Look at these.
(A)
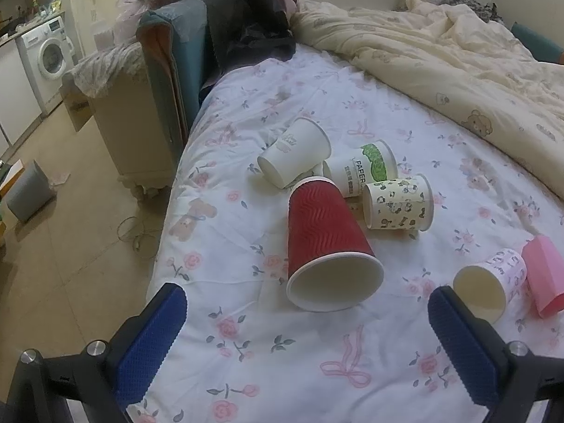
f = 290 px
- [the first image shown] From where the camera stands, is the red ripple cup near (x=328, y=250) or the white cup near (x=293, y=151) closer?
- the red ripple cup
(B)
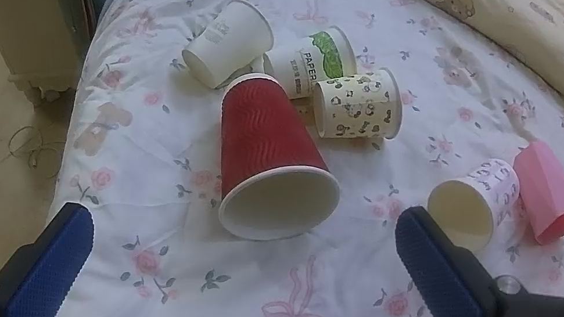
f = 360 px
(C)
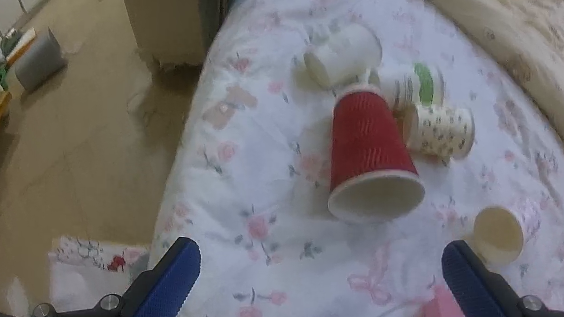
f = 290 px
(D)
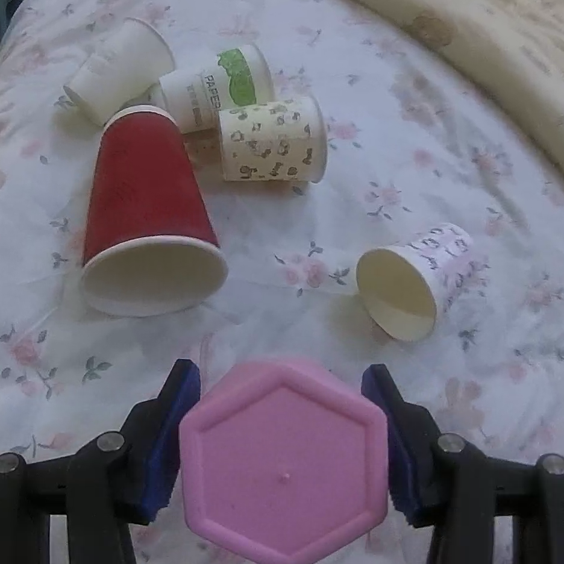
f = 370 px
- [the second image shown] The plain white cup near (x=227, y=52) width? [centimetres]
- 6.0 cm
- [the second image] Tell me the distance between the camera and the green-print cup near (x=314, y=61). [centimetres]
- 34.5 cm
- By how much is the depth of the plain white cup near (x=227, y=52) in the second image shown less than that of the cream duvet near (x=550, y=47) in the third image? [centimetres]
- 14.9 cm
